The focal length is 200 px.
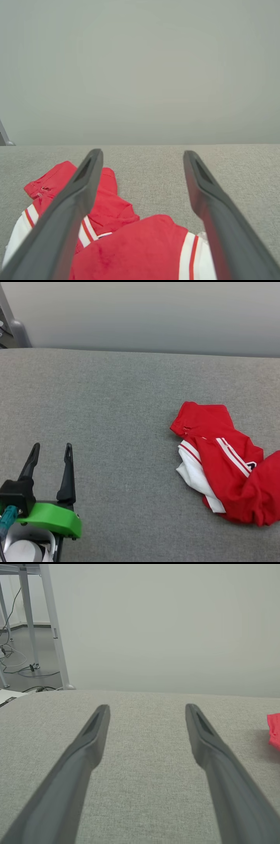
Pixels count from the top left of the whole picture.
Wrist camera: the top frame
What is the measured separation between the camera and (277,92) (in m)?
0.552

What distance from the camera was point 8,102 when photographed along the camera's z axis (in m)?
0.749

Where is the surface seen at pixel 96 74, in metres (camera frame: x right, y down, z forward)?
(-0.134, -0.204, 0.625)

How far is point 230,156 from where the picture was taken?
1.291 ft

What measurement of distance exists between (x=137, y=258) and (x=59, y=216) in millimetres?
129

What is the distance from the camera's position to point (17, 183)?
14.10 inches

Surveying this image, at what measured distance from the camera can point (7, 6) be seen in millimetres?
576

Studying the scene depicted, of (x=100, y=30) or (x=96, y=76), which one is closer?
(x=100, y=30)

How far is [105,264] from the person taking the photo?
0.170 metres

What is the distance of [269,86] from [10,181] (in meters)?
0.654

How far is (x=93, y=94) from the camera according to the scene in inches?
26.00

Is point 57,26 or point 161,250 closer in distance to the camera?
point 161,250

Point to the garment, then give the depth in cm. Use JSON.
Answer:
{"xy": [128, 254], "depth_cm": 17.4}

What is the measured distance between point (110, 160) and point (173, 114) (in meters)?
0.307

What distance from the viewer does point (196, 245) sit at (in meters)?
0.194

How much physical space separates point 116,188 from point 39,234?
25.3 centimetres

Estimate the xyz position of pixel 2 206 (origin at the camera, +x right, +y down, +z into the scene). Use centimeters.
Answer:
(-21.3, 10.3, 30.8)

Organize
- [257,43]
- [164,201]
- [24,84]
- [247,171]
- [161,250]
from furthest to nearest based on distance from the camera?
[24,84]
[257,43]
[247,171]
[164,201]
[161,250]
